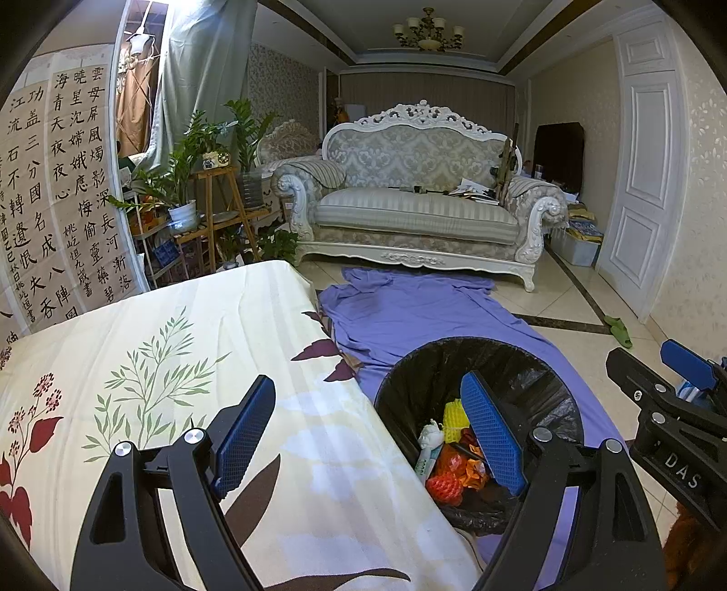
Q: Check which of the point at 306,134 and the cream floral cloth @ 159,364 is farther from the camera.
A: point at 306,134
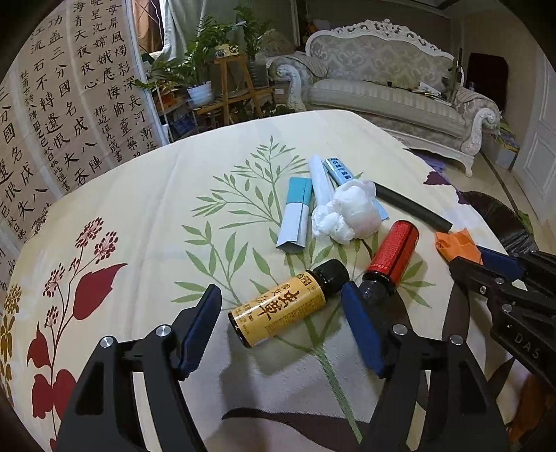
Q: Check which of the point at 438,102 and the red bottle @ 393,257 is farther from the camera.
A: point at 438,102
